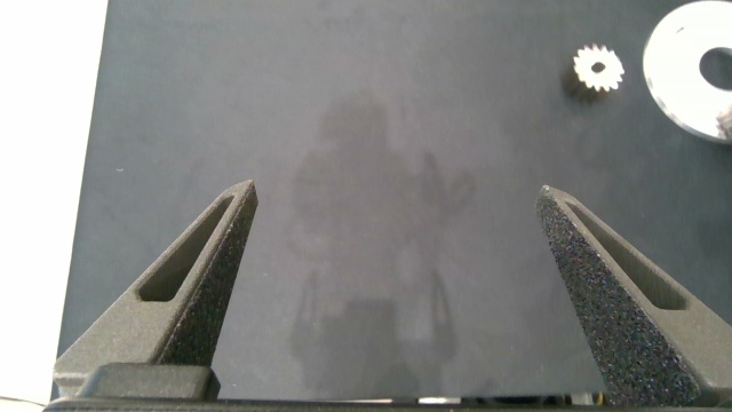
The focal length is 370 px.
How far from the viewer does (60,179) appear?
33.2 centimetres

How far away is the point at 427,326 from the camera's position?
0.998ft

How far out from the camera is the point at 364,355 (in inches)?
11.79

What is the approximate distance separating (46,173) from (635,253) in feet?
1.418

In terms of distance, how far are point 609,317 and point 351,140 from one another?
10.79 inches

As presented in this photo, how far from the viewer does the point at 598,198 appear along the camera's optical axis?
0.326 metres

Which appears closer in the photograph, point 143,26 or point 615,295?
point 615,295

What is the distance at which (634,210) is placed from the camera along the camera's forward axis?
1.061 ft

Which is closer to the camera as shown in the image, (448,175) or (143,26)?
(448,175)

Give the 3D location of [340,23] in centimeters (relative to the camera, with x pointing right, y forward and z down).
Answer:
(-2.5, 36.1, -17.8)

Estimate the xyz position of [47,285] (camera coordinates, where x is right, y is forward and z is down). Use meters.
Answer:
(-0.271, 0.313, 0.068)

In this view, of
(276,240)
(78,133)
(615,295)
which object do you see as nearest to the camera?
(615,295)

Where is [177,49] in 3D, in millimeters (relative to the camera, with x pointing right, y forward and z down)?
(-181, 356, -150)

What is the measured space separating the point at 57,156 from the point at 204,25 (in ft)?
0.596

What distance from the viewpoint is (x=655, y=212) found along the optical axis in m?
0.323

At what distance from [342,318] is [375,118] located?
179 millimetres

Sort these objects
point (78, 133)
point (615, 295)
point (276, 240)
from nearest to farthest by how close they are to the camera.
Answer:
point (615, 295) < point (276, 240) < point (78, 133)

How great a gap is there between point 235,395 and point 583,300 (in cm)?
28.4

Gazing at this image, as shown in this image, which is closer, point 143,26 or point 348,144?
point 348,144

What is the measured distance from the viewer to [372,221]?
1.057 feet

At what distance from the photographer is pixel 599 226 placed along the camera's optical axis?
10.1 cm

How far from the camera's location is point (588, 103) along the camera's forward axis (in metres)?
0.344

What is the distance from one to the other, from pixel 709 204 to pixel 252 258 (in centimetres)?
40.2
